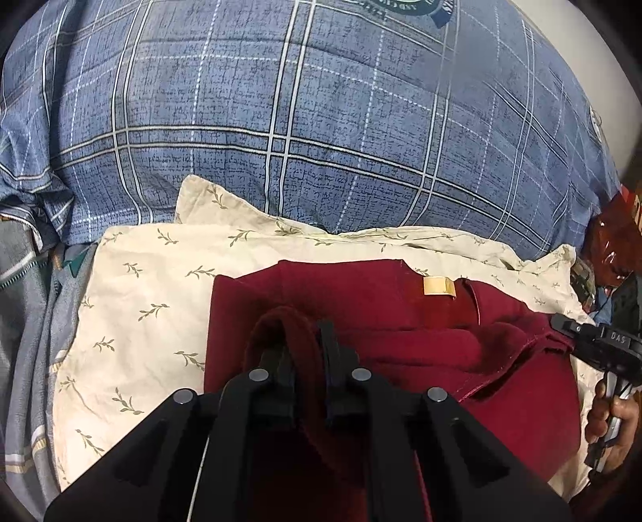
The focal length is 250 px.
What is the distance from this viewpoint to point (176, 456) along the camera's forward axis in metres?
0.041

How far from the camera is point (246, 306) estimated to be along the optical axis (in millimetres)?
149

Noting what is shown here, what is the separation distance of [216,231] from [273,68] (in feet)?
0.481

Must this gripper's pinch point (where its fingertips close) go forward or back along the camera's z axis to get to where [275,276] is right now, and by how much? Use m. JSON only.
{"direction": "forward", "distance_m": 0.050}

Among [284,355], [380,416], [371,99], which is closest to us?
[380,416]

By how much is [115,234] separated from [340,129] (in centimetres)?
23.5

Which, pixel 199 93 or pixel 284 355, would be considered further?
pixel 199 93

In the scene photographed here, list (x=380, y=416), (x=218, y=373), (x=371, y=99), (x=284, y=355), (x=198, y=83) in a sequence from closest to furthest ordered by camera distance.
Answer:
(x=380, y=416) < (x=284, y=355) < (x=218, y=373) < (x=198, y=83) < (x=371, y=99)

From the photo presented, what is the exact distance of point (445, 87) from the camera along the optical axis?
177 millimetres

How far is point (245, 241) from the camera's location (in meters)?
0.198

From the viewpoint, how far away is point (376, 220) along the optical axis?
0.249 metres

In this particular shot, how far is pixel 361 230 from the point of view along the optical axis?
254 mm

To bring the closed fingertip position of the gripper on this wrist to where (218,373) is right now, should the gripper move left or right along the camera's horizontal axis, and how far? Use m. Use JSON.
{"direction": "left", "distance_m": 0.049}

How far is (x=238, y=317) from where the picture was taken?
0.143 meters

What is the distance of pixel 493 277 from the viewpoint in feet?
0.866

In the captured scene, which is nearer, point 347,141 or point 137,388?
point 137,388

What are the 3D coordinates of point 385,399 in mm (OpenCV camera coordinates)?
(23, 42, 65)

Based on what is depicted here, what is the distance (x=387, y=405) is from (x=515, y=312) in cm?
28.2

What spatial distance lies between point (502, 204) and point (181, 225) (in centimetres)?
37.5

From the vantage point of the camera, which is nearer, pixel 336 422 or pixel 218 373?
pixel 336 422

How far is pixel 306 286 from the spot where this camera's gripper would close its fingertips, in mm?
50

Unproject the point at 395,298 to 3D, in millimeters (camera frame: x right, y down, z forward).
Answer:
(71, 29, 192)

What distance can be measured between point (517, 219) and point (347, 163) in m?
0.276

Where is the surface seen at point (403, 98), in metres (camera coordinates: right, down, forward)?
(0.088, -0.154, 0.182)

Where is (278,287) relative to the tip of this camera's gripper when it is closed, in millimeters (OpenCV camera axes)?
(-22, -17, 47)

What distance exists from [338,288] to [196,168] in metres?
0.155

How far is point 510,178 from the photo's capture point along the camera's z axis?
23.1 cm
